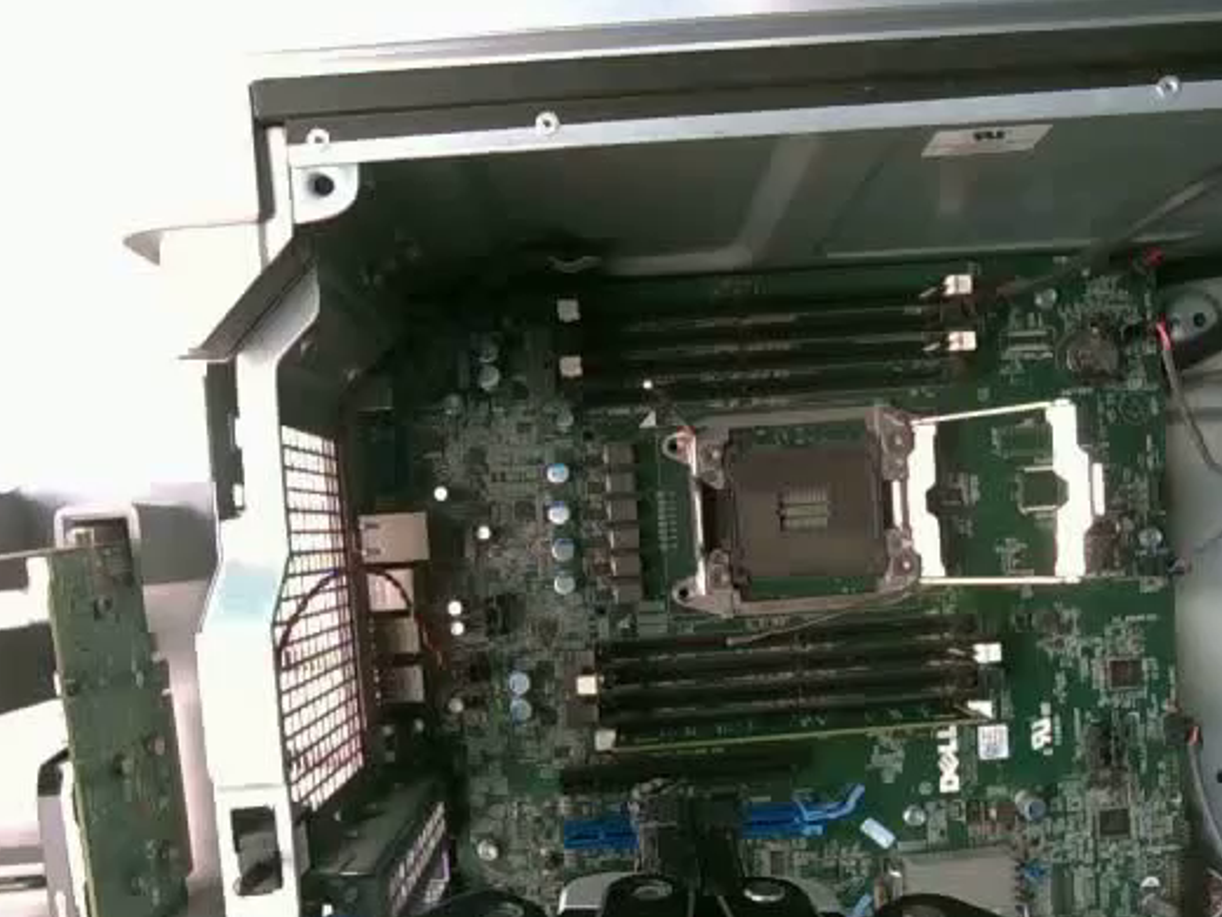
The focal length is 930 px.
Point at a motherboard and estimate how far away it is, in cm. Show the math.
Pixel: (804, 544)
Edges: (373, 641), (1171, 608)
Apparent size = √((1171 − 373)² + (641 − 608)²) = 799 px
Real size ≈ 30.5 cm
Depth = focal length × real size ÷ apparent size = 930 × 30.5 ÷ 799 = 35.5 cm
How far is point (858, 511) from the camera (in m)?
0.351
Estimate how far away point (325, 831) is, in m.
0.266
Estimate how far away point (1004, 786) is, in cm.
35.8
